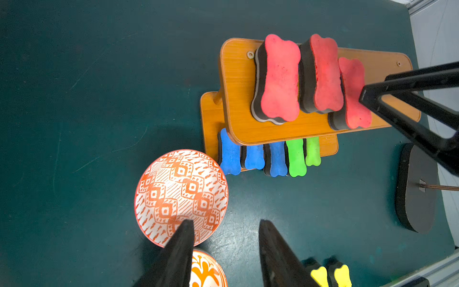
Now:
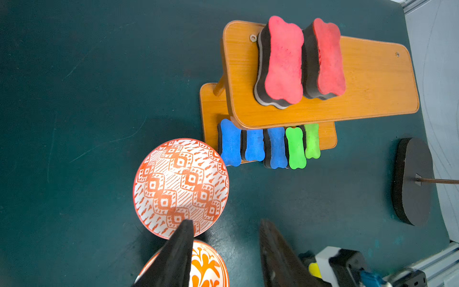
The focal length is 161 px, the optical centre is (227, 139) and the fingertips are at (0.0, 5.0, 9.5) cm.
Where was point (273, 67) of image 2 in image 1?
[270, 85]
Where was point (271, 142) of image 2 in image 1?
[271, 150]
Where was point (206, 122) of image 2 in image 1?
[206, 130]
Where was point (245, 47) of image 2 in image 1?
[242, 64]
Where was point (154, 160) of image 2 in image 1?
[155, 171]
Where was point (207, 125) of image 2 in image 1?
[207, 134]
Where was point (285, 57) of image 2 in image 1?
[281, 74]
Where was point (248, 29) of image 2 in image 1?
[245, 46]
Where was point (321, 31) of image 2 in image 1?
[318, 47]
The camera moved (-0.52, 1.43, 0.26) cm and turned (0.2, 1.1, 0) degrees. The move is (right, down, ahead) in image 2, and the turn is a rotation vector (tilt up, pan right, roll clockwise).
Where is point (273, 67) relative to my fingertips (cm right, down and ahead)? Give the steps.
In image 1: (270, 85)
Lens distortion: small
With the camera's turn undone = (270, 85) rotated by (-0.2, -1.1, 0) degrees = (267, 86)
Disparity in y = 86 - 67 = 19 px
Pixels from centre = 86 - 139 = -53 px
Depth = (focal length * move down - pixels from centre * move ahead) / disparity = (161 * 1.43 - (-53) * 0.26) / 19 = (230.23 - (-13.78)) / 19 = 244.01 / 19 = 12.8 cm
Right of the camera ~ 3.7 cm
Down from the camera ~ -5.3 cm
From the fingertips = (right, down, depth) - fingertips = (3.7, -5.3, 12.8) - (0.0, 5.0, 9.5) = (3.7, -10.3, 3.3) cm
Between the fingers? no
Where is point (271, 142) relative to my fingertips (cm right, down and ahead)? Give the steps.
In image 1: (271, 150)
Lens distortion: small
With the camera's turn undone = (271, 150) rotated by (-0.2, -1.1, 0) degrees = (268, 151)
Disparity in y = 151 - 142 = 9 px, too small to triangulate
Estimated depth ~ 27.1 cm
Right of the camera = (x - centre x) * depth / focal length = (271 - 227) * 27.1 / 161 = 7.4 cm
Down from the camera = (y - centre y) * depth / focal length = (142 - 139) * 27.1 / 161 = 0.5 cm
From the fingertips = (right, down, depth) - fingertips = (7.4, 0.5, 27.1) - (0.0, 5.0, 9.5) = (7.4, -4.5, 17.6) cm
Between the fingers? no
